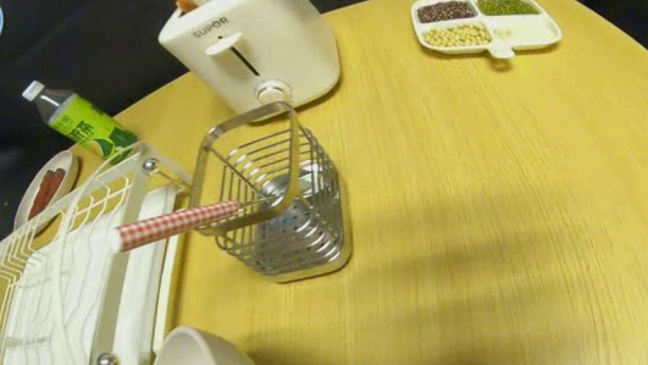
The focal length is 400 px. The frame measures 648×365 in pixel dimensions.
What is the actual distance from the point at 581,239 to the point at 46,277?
62.6cm

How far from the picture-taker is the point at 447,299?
233 mm

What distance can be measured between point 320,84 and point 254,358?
30.3 cm

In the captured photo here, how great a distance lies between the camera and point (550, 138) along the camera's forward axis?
0.276m

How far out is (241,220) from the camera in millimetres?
224

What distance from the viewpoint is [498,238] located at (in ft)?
0.802

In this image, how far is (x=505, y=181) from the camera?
270mm

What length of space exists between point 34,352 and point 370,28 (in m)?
0.660

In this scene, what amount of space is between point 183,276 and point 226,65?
0.238 meters

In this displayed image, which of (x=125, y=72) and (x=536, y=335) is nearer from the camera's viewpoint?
(x=536, y=335)

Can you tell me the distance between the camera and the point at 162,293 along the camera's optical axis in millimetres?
328

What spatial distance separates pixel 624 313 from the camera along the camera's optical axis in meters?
0.175

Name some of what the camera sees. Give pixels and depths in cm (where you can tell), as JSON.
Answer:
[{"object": "dish rack", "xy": [70, 289], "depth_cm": 41.3}, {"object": "checked-handled spoon", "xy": [198, 219], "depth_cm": 21.6}, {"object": "wire basket", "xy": [281, 197]}]

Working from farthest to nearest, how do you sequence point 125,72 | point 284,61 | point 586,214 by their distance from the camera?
point 125,72 > point 284,61 > point 586,214

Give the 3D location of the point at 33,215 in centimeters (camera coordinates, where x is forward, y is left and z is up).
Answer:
(62.5, 55.0, -2.8)

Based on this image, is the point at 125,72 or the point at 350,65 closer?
the point at 350,65

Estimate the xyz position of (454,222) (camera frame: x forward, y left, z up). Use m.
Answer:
(0.267, -0.090, -0.028)

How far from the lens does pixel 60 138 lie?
777mm
